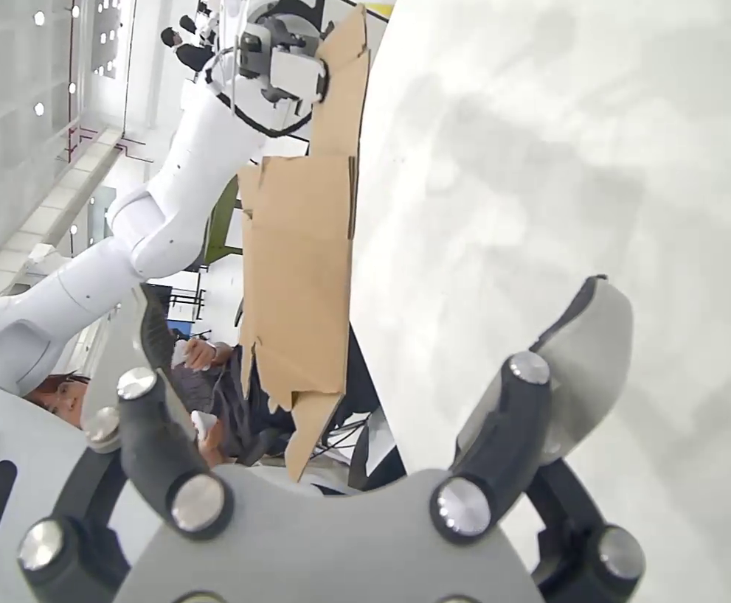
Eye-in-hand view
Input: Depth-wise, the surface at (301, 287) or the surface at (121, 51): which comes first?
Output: The surface at (301, 287).
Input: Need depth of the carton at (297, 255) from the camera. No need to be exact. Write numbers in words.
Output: One hundred eighty-one millimetres.
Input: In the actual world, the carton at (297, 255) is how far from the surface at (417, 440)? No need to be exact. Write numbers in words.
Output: Three hundred three millimetres.
